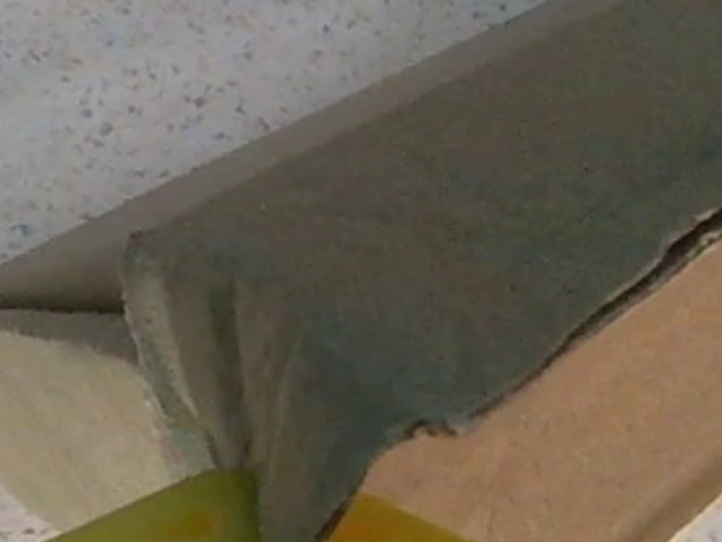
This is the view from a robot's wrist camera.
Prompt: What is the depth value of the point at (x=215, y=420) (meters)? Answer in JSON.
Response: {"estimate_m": 0.098}

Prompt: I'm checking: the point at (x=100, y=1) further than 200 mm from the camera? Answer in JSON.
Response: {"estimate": true}

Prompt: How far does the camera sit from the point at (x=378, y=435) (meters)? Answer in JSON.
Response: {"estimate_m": 0.076}

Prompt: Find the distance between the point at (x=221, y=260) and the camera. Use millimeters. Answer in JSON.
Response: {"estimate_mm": 93}

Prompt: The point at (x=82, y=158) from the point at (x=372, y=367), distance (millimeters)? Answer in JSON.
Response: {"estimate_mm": 220}

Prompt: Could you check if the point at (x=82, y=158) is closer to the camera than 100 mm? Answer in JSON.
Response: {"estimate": false}

